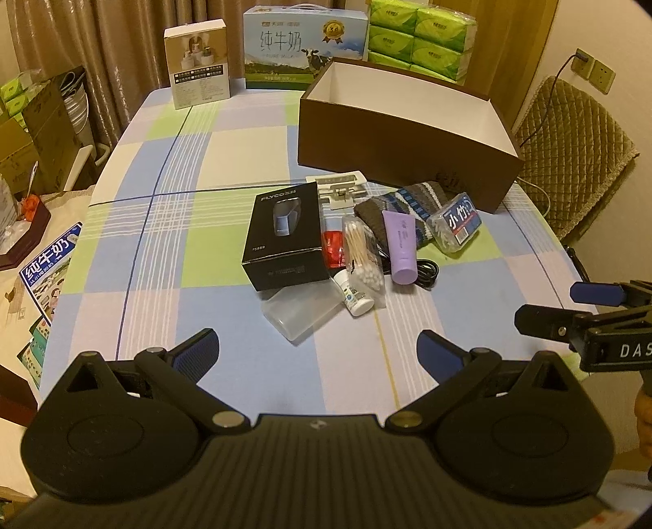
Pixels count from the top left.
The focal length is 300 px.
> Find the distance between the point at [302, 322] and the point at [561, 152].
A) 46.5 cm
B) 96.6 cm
B) 96.6 cm
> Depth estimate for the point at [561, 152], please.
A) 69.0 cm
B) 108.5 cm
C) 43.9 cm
A) 69.0 cm
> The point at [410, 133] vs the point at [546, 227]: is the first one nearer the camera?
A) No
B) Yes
B) Yes
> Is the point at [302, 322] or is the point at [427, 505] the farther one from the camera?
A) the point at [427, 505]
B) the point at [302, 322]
B) the point at [302, 322]
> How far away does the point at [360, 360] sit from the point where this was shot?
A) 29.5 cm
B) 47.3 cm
A) 29.5 cm
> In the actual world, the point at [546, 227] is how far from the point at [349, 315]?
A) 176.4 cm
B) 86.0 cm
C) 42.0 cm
C) 42.0 cm
